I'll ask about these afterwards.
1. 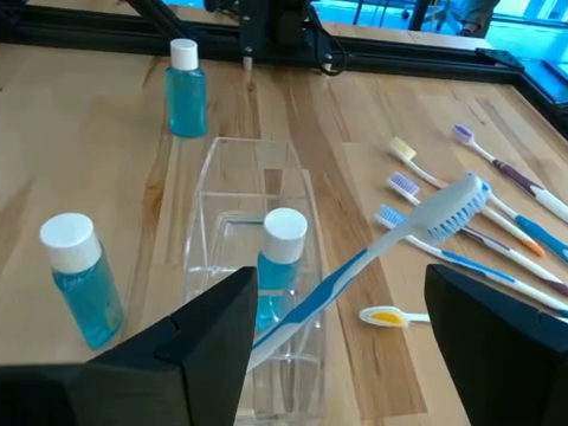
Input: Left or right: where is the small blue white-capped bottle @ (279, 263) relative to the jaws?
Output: Left
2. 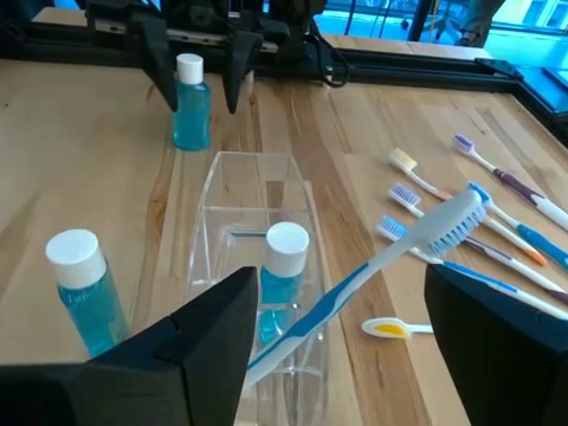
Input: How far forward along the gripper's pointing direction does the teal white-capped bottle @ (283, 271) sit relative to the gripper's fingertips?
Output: About 82 mm
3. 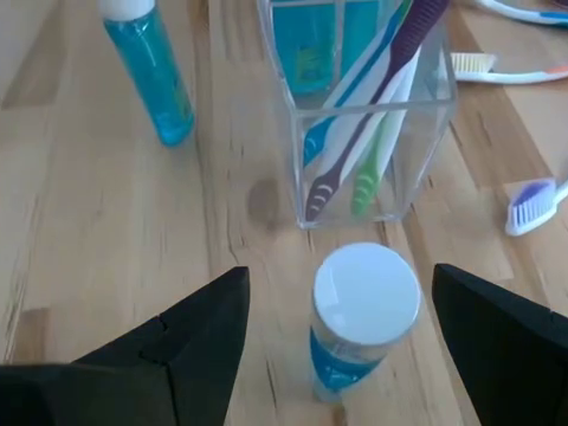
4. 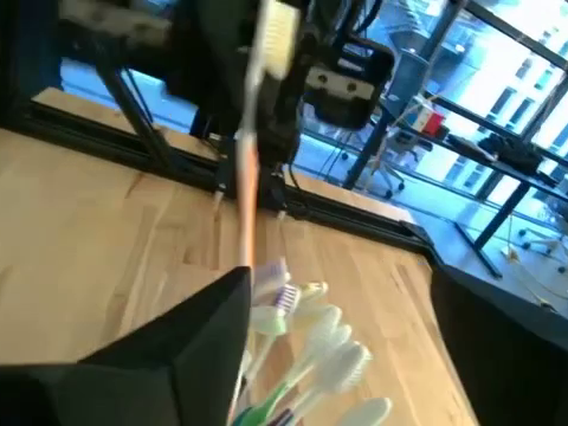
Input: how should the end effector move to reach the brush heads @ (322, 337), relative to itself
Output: Left by 5 mm; down by 92 mm; forward by 89 mm
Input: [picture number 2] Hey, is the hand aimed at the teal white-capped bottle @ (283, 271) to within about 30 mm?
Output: No
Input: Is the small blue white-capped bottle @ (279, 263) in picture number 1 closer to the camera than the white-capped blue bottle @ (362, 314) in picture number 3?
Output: No
